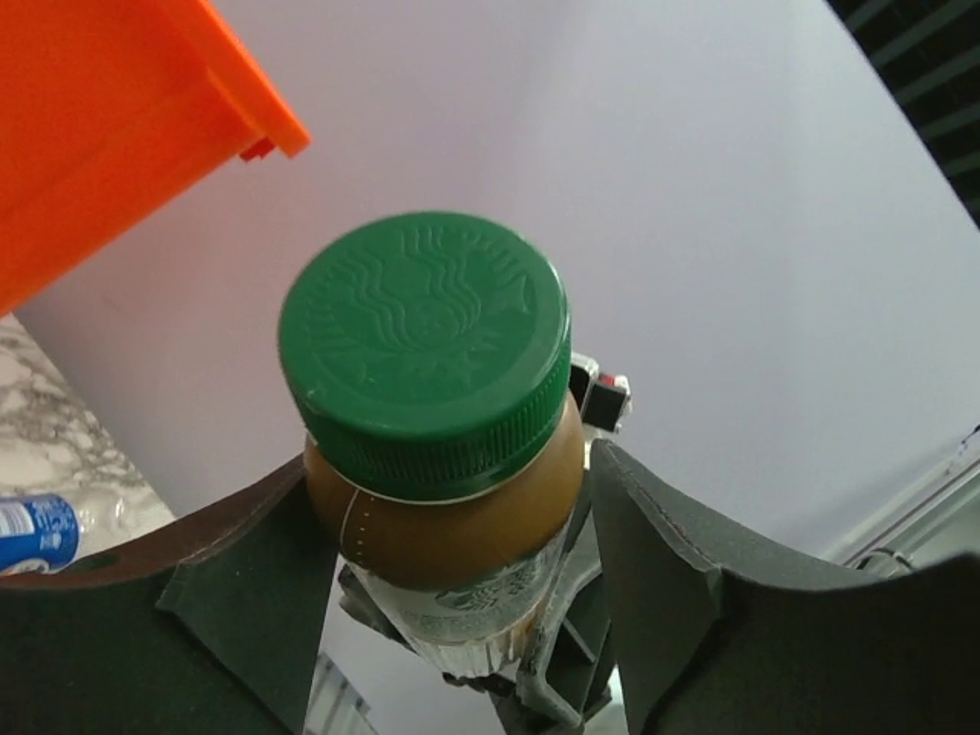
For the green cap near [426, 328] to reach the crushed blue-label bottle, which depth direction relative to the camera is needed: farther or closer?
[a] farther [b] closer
a
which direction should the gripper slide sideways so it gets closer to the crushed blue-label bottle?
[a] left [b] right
a
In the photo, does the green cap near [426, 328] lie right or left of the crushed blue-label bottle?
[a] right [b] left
a
